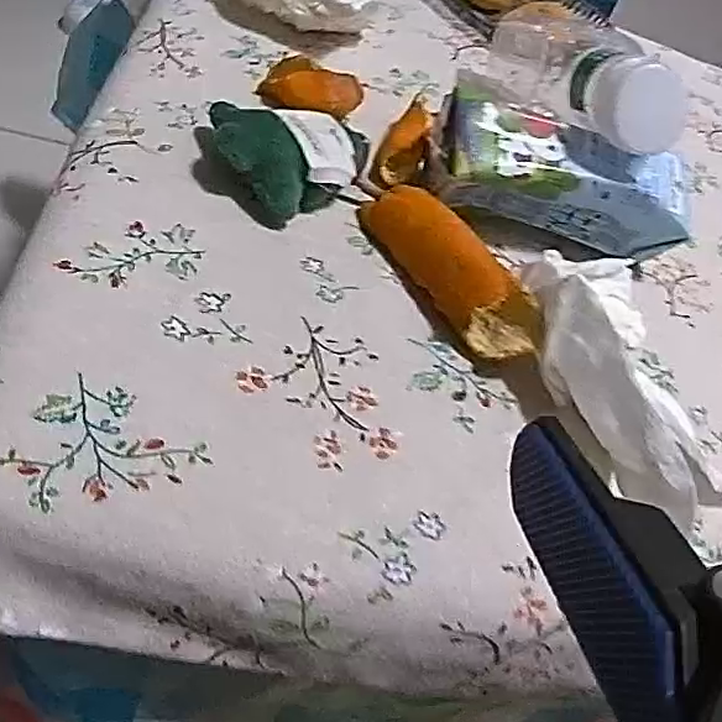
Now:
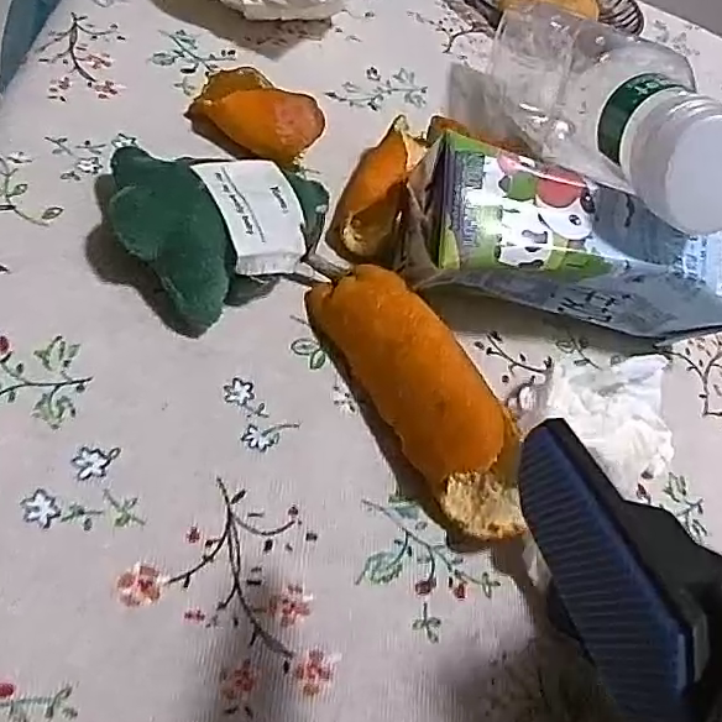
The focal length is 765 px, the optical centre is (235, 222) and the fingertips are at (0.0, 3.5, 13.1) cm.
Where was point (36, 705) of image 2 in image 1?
[180, 454]
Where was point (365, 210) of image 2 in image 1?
[396, 155]
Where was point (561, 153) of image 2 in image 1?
[541, 107]
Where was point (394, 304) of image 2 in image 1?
[423, 205]
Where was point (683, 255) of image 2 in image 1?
[638, 177]
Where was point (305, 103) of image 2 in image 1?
[349, 79]
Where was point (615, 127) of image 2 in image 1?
[580, 87]
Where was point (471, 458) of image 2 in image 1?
[486, 298]
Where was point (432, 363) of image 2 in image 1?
[453, 239]
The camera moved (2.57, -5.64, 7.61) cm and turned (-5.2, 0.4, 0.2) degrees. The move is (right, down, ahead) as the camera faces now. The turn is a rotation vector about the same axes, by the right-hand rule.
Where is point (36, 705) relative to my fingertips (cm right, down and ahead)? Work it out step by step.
Match in image 1: (180, 454)
Lens distortion: too large to triangulate
Depth by eye ≈ 13.4 cm
Right of the camera ≈ -4.2 cm
Down from the camera ≈ 10.2 cm
From the fingertips = (right, down, depth) - fingertips = (-4.2, 10.2, 13.4) - (0.0, 3.5, 13.1) = (-4.2, 6.7, 0.3) cm
Would closing now pinch that exact spot? no
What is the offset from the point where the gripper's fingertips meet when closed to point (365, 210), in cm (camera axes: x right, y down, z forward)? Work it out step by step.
Match in image 1: (396, 155)
Lens distortion: small
Without the rotation = (396, 155) rotated by (5.2, -0.4, -0.2) degrees = (392, 84)
Parallax in y = 84 - 210 = -126 px
Pixels from centre = 84 - 222 = -138 px
Depth = (focal length · move down - pixels from centre · move ahead) / parallax = (765 · (-5.64) - (-138) · 7.61) / (-126) = (-4314.6 - (-1050.18)) / (-126) = -3264.42 / (-126) = 25.9 cm
Right of the camera = (x - centre x) · depth / focal length = (365 - 235) · 25.9 / 765 = 4.4 cm
Down from the camera = (y - centre y) · depth / focal length = (210 - 222) · 25.9 / 765 = -0.4 cm
From the fingertips = (right, down, depth) - fingertips = (4.4, -0.4, 25.9) - (0.0, 3.5, 13.1) = (4.4, -3.9, 12.8) cm
Would closing now pinch that exact spot? no
